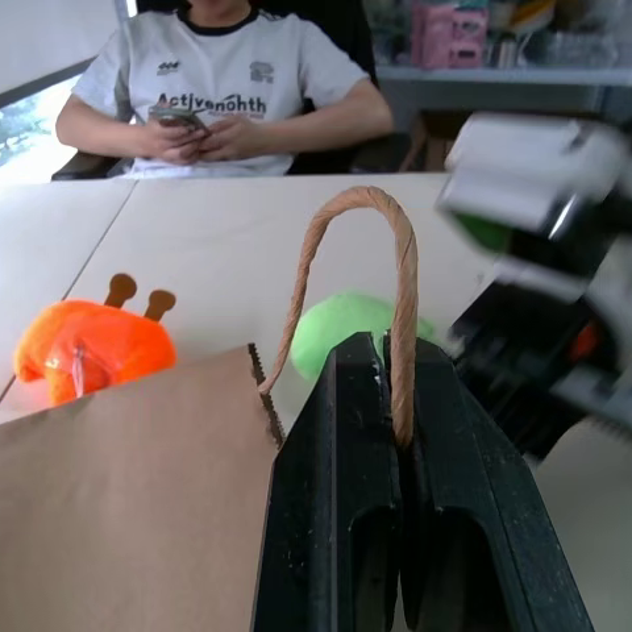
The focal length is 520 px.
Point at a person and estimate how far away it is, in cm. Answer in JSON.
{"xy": [241, 78], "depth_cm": 100.3}
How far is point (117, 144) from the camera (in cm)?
100.4
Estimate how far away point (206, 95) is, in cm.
98.9
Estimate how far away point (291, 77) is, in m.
1.029
